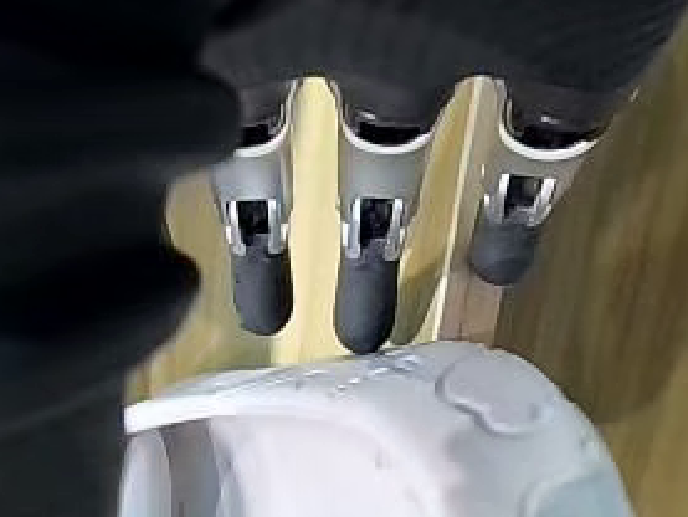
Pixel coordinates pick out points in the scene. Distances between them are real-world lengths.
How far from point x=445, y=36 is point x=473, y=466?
7.4 centimetres
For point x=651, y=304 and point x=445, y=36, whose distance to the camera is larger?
point x=651, y=304
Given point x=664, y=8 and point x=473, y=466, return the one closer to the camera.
point x=664, y=8
